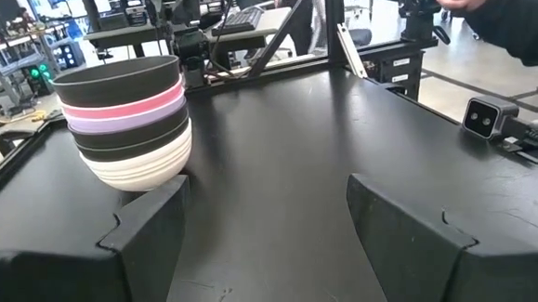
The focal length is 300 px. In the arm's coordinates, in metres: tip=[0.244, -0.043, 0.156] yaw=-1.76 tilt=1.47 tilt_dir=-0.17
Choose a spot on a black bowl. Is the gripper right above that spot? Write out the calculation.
Black bowl: at (115, 84)
Spot straight below the gripper: below the picture
Gap right in the picture ≈ -0.145 m
Gap up in the picture ≈ 0.216 m
Picture right, in the arm's axes = (cos(yaw), sin(yaw)) = (cos(-1.76), sin(-1.76)) = (-0.188, -0.982)
Picture up, in the arm's axes = (-sin(yaw), cos(yaw)) = (0.982, -0.188)
Move = gap right × picture right + gap up × picture up = -0.145 × (-0.188, -0.982) + 0.216 × (0.982, -0.188) = (0.239, 0.102) m
Target = tip + move = (0.244, -0.043) + (0.239, 0.102) = (0.483, 0.059) m
Length of the move = √(0.239² + 0.102²) = 0.260 m
Lined up (within 0.02 m)? 0.260 ≥ 0.02, so no
